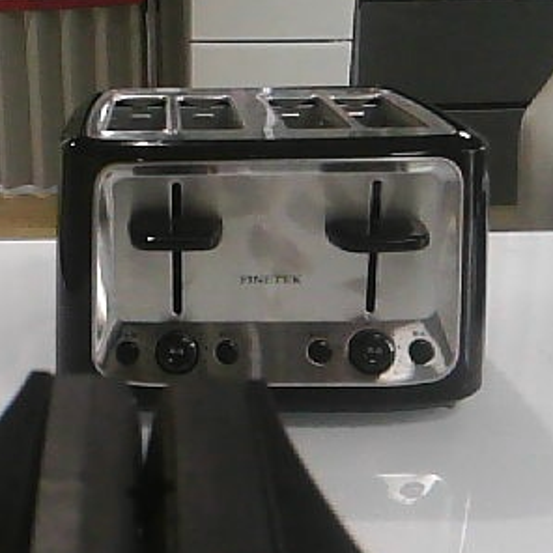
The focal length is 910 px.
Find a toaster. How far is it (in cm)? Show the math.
Position in the image: (286, 238)
Endpoints: (58, 239), (484, 251)
Apparent size = sqrt((484 - 58)^2 + (251 - 239)^2) = 426 px
Actual size ≈ 24.9 cm
Depth = focal length * actual size / apparent size = 910 * 24.9 / 426 = 53.2 cm
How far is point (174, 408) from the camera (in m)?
0.11
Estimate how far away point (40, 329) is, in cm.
72.0
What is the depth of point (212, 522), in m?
0.08
